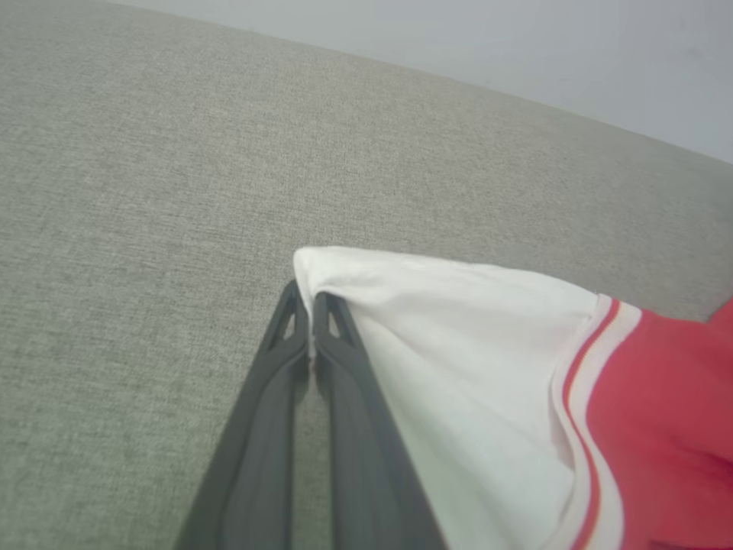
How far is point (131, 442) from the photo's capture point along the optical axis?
0.12 meters

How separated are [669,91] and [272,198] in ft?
2.35

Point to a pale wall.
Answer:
(526,46)

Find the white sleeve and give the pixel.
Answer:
(449,344)

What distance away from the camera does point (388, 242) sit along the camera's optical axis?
194mm

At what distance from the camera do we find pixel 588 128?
1.229 feet

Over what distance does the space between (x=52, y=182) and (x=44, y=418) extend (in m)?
0.11

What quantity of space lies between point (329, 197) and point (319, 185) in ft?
0.03

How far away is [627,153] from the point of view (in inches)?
14.11

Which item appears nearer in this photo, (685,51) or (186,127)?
(186,127)

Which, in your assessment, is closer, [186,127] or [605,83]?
[186,127]

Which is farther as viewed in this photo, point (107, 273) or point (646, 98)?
point (646, 98)

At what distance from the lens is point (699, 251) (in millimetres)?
277

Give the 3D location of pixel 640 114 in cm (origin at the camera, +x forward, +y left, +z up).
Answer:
(63.7, -45.2, 26.5)

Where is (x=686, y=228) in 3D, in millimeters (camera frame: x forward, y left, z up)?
(293, -238, 35)

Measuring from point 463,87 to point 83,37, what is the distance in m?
0.33

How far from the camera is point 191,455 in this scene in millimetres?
120

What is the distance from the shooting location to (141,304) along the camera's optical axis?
0.456 ft

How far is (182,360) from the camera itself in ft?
0.44
